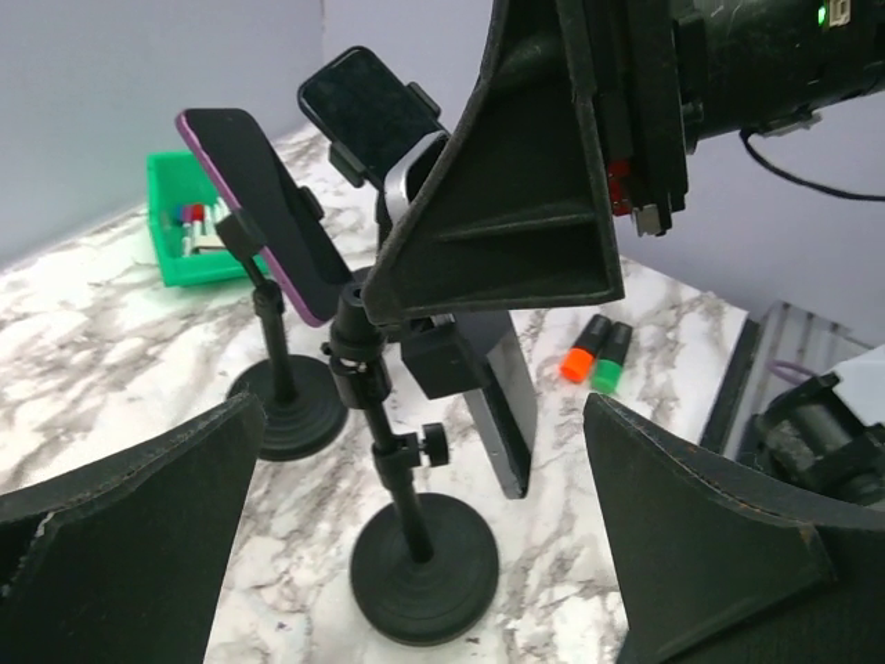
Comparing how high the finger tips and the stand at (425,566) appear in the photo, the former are higher.
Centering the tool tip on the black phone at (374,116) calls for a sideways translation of 2.0 inches left.
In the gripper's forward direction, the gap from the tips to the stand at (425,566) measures 1.9 inches.
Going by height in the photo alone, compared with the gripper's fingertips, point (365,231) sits higher.
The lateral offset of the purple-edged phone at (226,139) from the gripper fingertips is 5.0 inches left.
